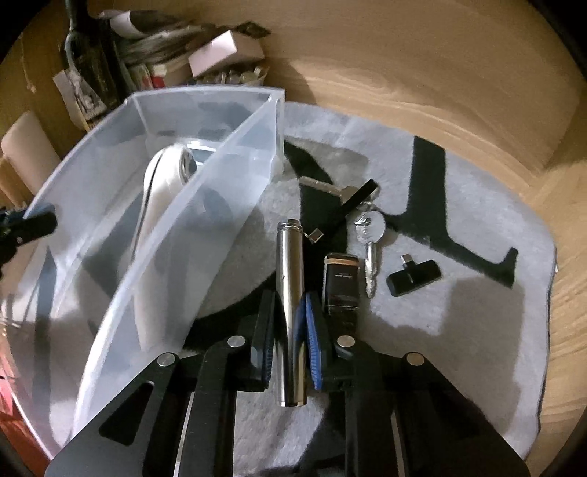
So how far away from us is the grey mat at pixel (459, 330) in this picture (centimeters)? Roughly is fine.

12 cm

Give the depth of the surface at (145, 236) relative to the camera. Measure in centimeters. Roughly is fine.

12 cm

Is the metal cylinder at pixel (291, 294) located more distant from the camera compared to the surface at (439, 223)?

No

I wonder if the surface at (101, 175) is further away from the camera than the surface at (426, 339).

Yes

